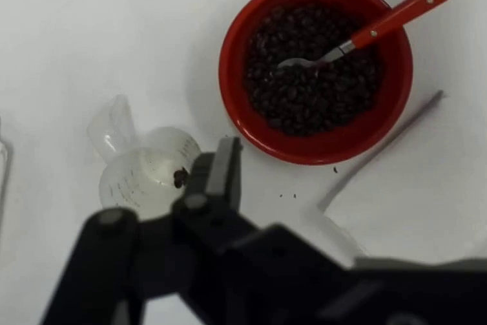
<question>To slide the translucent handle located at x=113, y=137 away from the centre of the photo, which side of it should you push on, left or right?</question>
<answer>right</answer>
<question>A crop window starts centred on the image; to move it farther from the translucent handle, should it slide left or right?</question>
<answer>right</answer>
